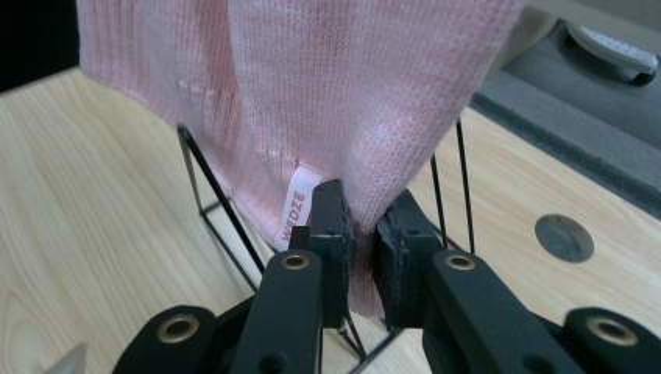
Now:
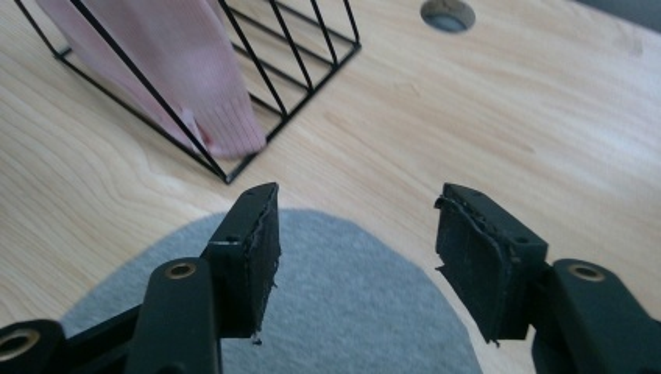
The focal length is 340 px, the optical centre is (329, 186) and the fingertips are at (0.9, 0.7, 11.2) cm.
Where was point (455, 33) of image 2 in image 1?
[571, 262]
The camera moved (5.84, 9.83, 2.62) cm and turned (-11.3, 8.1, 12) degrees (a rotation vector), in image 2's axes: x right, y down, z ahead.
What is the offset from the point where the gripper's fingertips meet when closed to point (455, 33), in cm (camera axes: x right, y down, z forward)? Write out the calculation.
In image 1: (571, 262)
Lens distortion: small
Corrected for the turn = (571, 262) rotated by (11.3, -8.1, -12) degrees = (506, 149)
Disparity in y = 149 - 33 = 116 px
Pixels from centre = 149 - 186 = -37 px
Depth = (focal length * move down - pixels from centre * move ahead) / disparity = (340 * 9.83 - (-37) * 2.62) / 116 = (3342.2 - (-96.94)) / 116 = 3439.14 / 116 = 29.6 cm
Right of the camera ≈ 11.1 cm
Down from the camera ≈ -13.5 cm
Offset = (right, down, depth) - fingertips = (11.1, -13.5, 29.6) - (0.9, 0.7, 11.2) = (10.2, -14.2, 18.4) cm
Between the fingers? no
